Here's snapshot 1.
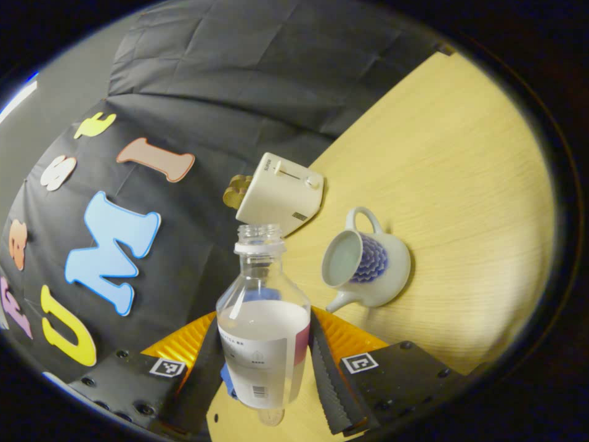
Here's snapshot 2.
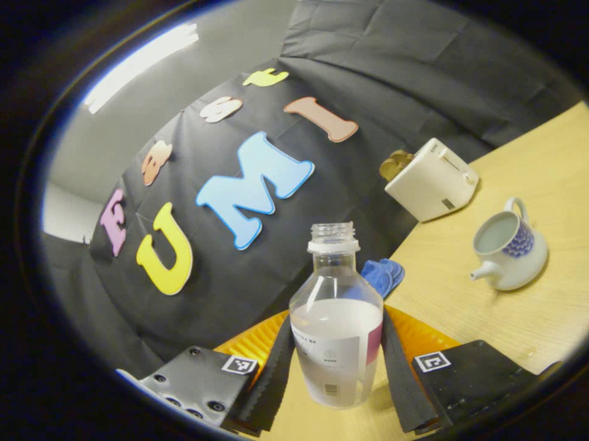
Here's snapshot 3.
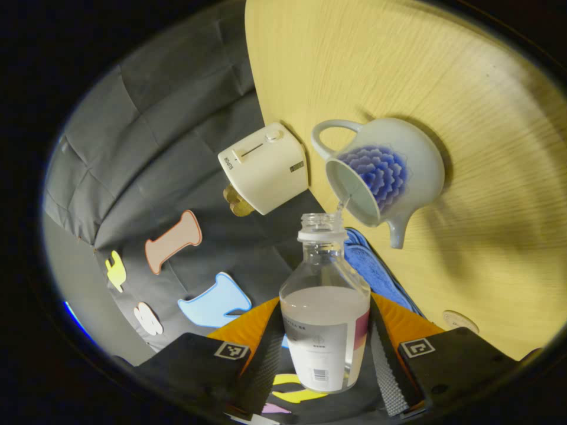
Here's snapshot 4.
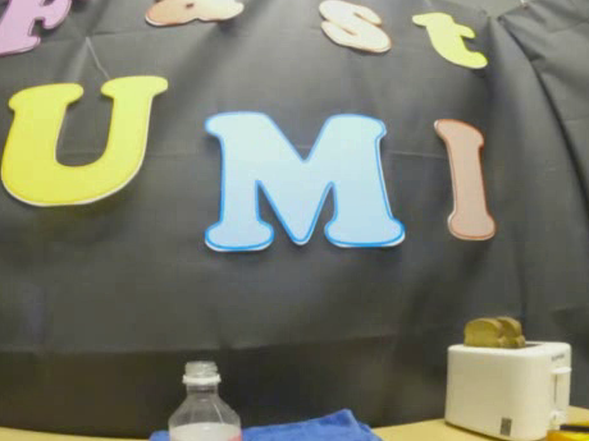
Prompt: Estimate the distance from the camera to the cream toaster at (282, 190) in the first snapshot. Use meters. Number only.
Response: 0.394

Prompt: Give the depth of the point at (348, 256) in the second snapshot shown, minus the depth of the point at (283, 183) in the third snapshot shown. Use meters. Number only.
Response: -0.303

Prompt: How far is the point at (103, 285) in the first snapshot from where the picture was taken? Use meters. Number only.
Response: 0.348

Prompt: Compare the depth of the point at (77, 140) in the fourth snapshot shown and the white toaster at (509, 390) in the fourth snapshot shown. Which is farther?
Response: point at (77, 140) in the fourth snapshot shown

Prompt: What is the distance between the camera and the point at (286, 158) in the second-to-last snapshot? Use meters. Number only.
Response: 0.351

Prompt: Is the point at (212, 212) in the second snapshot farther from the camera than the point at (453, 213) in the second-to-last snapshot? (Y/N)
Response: Y

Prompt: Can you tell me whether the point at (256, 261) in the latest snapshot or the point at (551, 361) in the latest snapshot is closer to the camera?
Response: point at (551, 361) in the latest snapshot

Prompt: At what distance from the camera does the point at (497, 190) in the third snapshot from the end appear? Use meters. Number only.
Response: 0.224

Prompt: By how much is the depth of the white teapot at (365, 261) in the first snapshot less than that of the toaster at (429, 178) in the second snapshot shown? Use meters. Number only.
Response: 0.187

